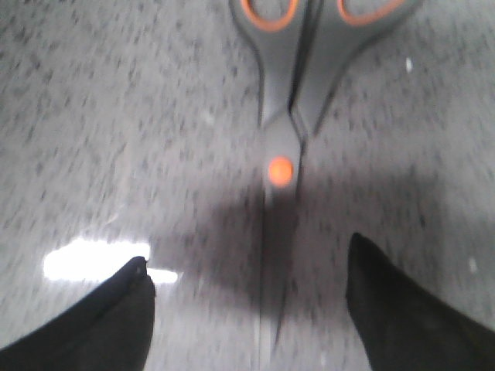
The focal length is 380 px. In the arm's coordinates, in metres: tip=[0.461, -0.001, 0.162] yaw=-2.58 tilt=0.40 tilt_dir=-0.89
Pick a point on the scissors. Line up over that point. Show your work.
Scissors: pixel (305, 48)
Spot straight below the gripper: (259, 255)
Error right in the picture: about 0.021 m
Error up in the picture: about 0.086 m
Picture right, in the arm's axes = (cos(yaw), sin(yaw)) = (cos(-2.58), sin(-2.58)) = (-0.846, -0.533)
Picture up, in the arm's axes = (-sin(yaw), cos(yaw)) = (0.533, -0.846)
Move = error right * picture right + error up * picture up = 0.021 * (-0.846, -0.533) + 0.086 * (0.533, -0.846) = (0.028, -0.084) m
New position = tip + move = (0.461, -0.001) + (0.028, -0.084) = (0.489, -0.085) m
Length of the move = sqrt(0.028^2 + (-0.084)^2) = 0.089 m
Lined up before moving (within 0.02 m)? 0.089 >= 0.02, so no
